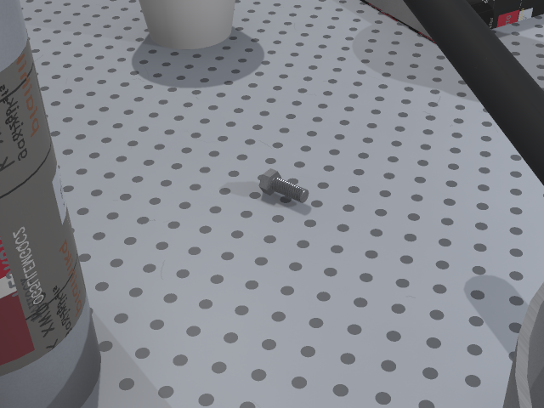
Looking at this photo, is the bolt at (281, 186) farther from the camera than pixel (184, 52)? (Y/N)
N
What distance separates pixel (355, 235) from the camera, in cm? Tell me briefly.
Around 39 centimetres.
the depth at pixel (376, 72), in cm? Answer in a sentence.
I'd estimate 54 centimetres.
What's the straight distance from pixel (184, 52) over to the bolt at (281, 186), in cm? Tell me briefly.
Roughly 20 centimetres in a straight line.
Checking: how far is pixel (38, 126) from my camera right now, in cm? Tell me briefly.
25 centimetres.
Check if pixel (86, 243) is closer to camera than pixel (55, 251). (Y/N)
N
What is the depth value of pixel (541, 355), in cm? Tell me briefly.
Depth: 25 centimetres.
